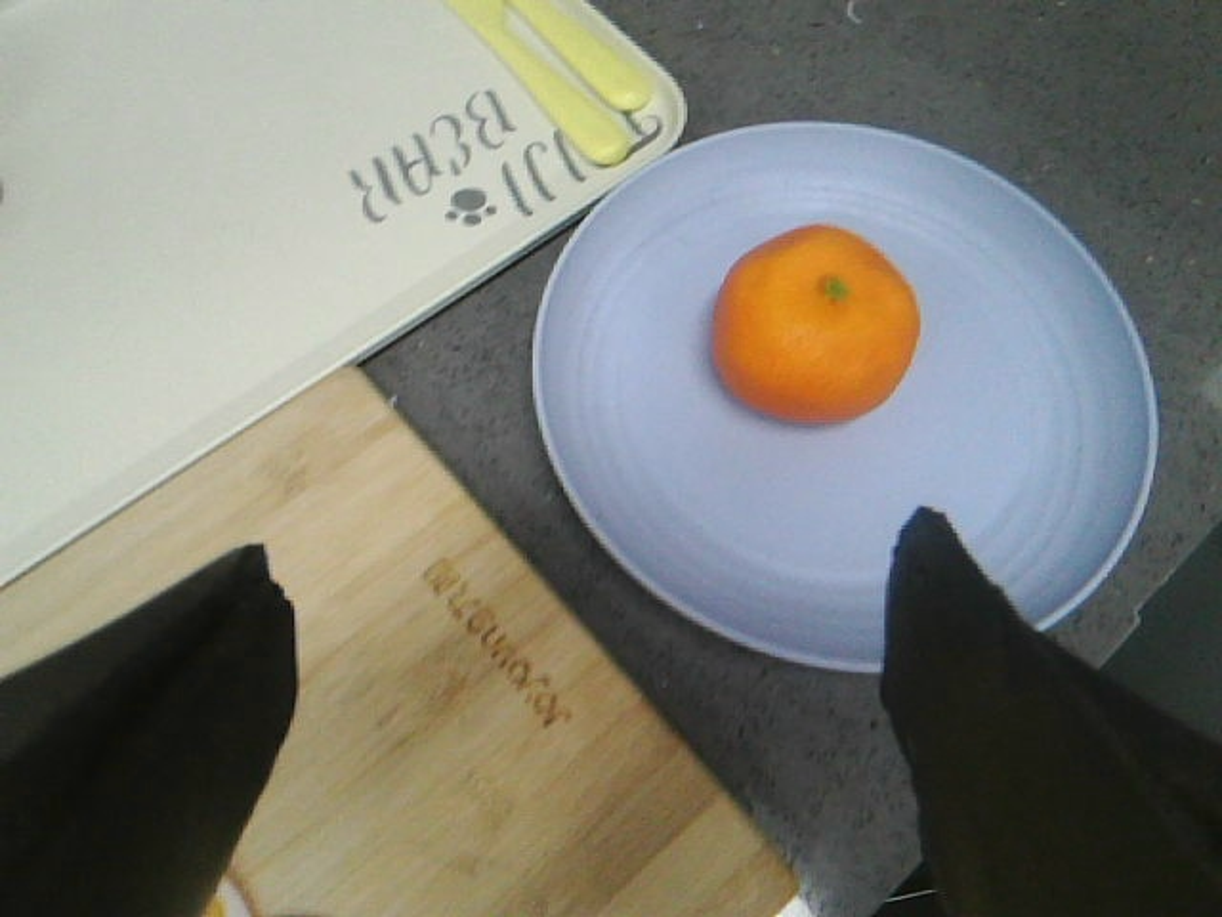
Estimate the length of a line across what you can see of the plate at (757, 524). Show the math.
Physical size ≈ 21.7 cm
Opposite edges: (553, 463), (1129, 319)
Size in pixels = √((1129 - 553)² + (463 - 319)²) = 594 px
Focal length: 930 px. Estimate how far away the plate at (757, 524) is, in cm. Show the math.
Depth = focal length · physical size / size in pixels = 930 · 21.7 / 594 = 34.0 cm
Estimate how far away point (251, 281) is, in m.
0.38
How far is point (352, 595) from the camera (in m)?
0.32
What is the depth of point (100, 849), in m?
0.07
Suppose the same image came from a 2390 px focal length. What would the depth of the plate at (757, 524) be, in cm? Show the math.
Depth = focal length · physical size / size in pixels = 2390 · 21.7 / 594 = 87.3 cm
